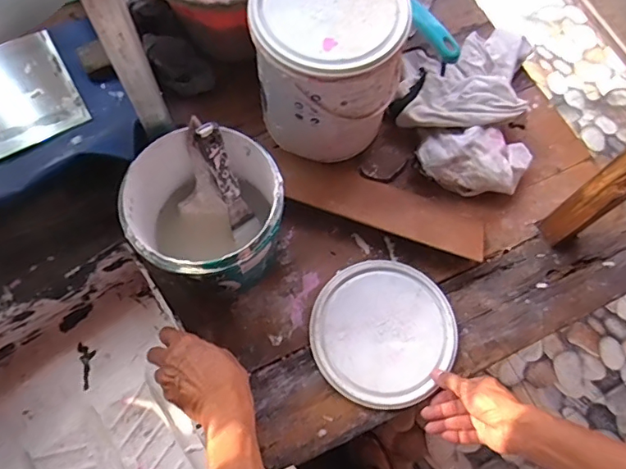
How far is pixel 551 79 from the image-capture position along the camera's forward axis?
1.768m

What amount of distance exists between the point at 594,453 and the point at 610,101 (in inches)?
65.14

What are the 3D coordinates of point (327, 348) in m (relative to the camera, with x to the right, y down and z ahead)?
(0.019, 0.142, 0.625)

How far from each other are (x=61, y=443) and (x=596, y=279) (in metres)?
0.703

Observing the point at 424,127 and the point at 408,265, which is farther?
the point at 424,127

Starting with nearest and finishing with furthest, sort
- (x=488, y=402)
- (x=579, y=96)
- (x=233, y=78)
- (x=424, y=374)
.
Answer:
(x=488, y=402)
(x=424, y=374)
(x=233, y=78)
(x=579, y=96)

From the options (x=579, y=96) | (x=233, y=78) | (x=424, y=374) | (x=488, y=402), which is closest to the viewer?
(x=488, y=402)

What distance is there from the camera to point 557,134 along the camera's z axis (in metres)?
0.755

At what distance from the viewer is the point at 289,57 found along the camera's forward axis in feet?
1.812

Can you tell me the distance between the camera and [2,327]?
1.835ft

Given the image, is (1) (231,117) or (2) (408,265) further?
(1) (231,117)

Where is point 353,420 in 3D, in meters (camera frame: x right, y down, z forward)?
(0.049, 0.226, 0.609)

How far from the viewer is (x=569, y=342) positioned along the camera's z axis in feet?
4.620

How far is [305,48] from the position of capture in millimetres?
554

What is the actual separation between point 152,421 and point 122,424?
0.112 ft

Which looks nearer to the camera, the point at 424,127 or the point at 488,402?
the point at 488,402

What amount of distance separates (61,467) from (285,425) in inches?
9.89

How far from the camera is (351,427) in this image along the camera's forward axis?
60.7 centimetres

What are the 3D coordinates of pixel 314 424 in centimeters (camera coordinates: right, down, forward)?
(0.2, 22.9, 60.5)

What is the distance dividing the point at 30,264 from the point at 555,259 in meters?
0.707

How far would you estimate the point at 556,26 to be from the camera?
187.6 cm

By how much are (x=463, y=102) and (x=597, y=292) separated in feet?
1.037

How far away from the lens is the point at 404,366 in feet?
2.025
